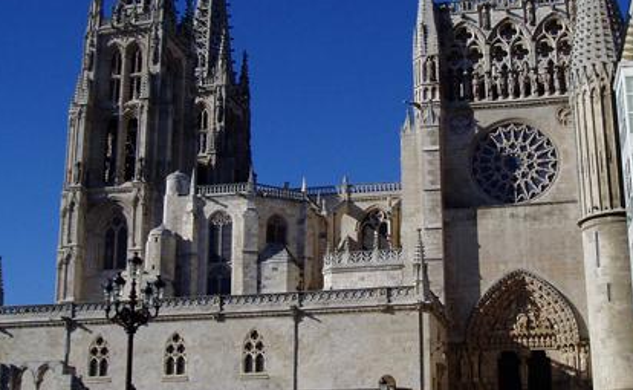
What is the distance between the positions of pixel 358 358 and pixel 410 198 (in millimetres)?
9512

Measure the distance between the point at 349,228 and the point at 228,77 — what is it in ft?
86.3

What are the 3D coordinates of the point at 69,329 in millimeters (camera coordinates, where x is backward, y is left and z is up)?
(-40645, 9513, -5181)

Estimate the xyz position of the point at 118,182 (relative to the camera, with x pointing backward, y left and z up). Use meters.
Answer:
(-59.84, 11.32, 0.71)

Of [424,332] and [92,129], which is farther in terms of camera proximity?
[92,129]

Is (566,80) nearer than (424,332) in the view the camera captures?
No

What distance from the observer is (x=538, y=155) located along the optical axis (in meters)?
43.8

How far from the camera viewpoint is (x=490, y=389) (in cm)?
4097

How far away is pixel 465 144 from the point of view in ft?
145

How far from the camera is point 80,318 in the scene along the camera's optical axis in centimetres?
4055

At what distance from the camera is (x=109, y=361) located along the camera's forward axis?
3972cm

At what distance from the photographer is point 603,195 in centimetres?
3587

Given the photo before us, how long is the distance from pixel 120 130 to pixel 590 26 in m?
31.1

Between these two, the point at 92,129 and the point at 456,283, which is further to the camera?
the point at 92,129

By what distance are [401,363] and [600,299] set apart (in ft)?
24.0

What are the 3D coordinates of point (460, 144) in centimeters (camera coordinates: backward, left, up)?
(-4426, -622, 217)

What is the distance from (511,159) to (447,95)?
4062mm

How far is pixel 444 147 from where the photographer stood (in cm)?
4424

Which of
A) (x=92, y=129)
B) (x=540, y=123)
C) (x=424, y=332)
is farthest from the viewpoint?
(x=92, y=129)

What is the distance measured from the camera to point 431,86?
4420 cm

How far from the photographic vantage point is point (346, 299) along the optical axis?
1472 inches

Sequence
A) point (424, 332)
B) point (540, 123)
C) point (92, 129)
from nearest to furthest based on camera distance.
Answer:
point (424, 332), point (540, 123), point (92, 129)

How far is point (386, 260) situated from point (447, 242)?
354 cm
